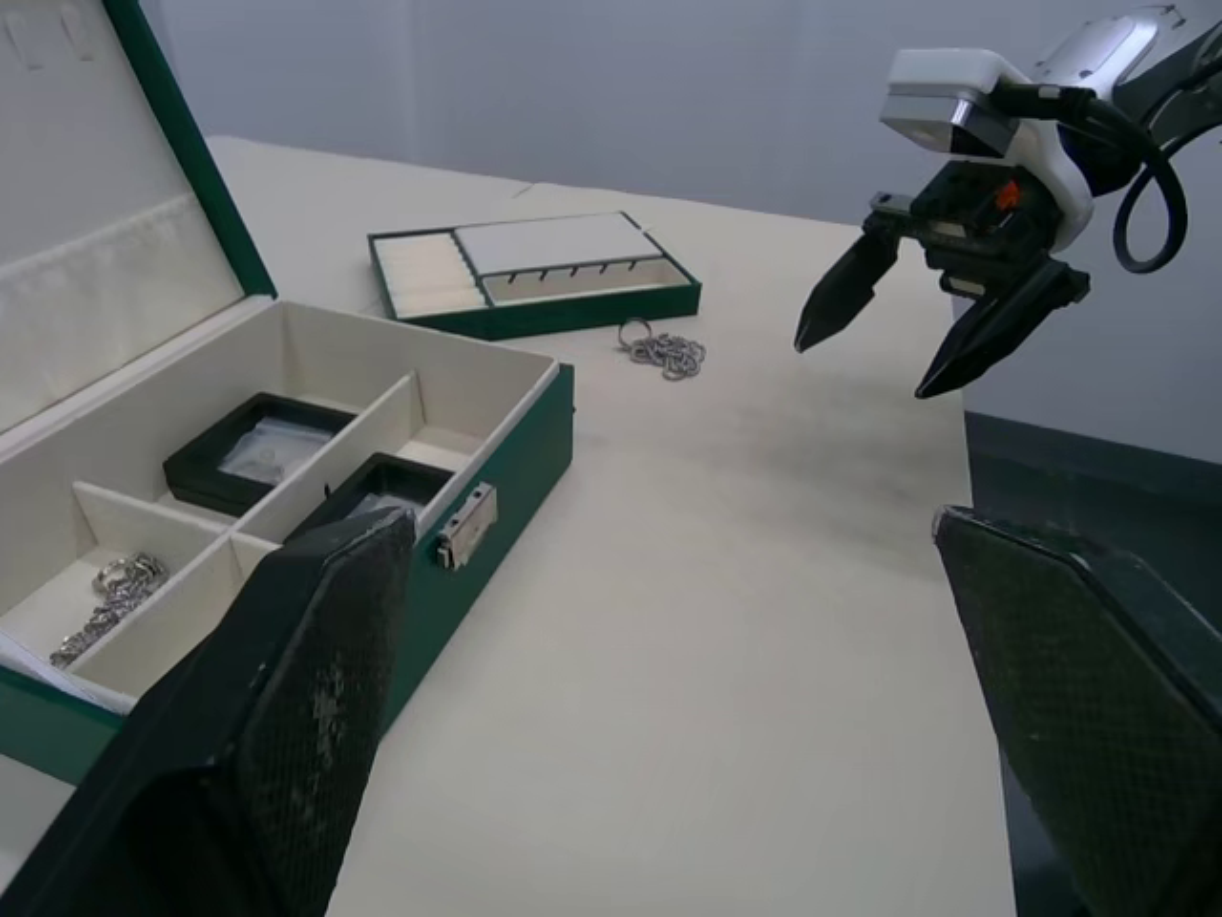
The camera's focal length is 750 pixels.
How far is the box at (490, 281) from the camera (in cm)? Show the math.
Actual size ≈ 20.8 cm
Opposite edges: (383, 291), (679, 264)
Apparent size = √((679 - 383)² + (291 - 264)²) = 297 px
Depth = focal length · actual size / apparent size = 750 · 20.8 / 297 = 52.5 cm
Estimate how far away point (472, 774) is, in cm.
24.7
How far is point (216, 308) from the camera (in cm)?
37.7
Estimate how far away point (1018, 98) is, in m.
0.291
